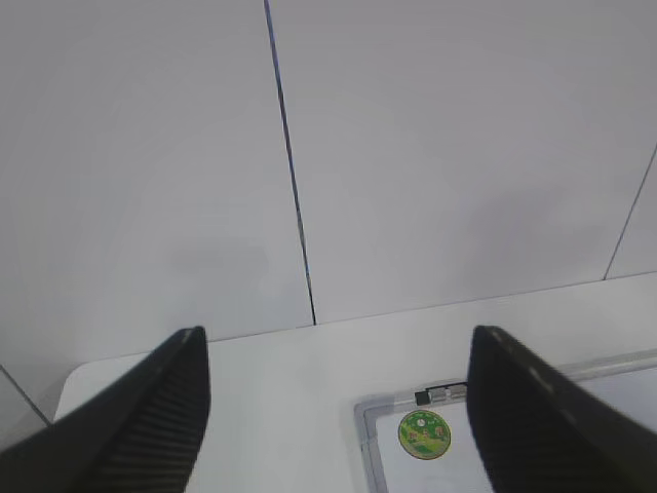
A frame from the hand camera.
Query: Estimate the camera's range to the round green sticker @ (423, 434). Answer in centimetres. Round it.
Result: 53 centimetres, roughly.
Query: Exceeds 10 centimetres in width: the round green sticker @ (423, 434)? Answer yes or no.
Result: No
